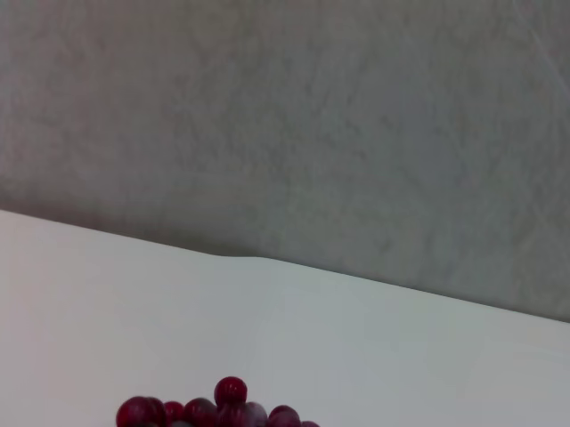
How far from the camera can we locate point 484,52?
18.85 inches

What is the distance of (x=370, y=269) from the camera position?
567 mm

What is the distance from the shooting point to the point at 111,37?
1.782 ft

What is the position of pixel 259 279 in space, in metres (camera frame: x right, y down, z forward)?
(-0.031, 0.065, 0.538)

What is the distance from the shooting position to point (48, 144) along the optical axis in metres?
0.593

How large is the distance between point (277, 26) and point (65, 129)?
255 mm

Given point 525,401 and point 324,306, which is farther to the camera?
point 324,306

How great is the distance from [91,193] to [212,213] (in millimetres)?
141

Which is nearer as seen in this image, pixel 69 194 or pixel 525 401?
pixel 525 401

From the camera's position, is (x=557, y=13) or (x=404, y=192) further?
(x=404, y=192)

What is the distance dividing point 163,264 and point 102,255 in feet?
0.196

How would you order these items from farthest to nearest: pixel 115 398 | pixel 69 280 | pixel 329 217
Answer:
pixel 329 217
pixel 69 280
pixel 115 398

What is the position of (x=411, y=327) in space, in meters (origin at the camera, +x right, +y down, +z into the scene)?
(0.110, 0.103, 0.492)

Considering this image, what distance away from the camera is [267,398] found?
13.89 inches

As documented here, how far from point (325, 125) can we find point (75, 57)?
0.876ft

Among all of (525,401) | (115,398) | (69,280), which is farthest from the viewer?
(69,280)

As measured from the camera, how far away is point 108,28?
542 millimetres

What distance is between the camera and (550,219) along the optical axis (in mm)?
513

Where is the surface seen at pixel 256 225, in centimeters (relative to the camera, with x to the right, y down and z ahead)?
(-3.7, 1.1, 57.2)

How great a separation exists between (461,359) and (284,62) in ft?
1.020

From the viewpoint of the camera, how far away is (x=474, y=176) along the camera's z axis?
0.512 metres

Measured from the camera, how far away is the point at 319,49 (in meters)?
0.505

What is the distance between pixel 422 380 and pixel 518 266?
0.190 meters
